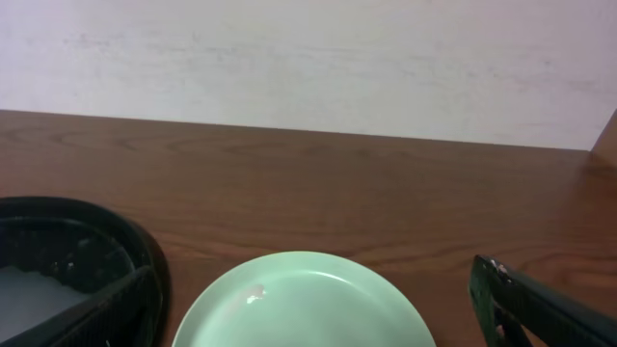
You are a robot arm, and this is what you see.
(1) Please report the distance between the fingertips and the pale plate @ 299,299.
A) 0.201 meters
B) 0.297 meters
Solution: A) 0.201 meters
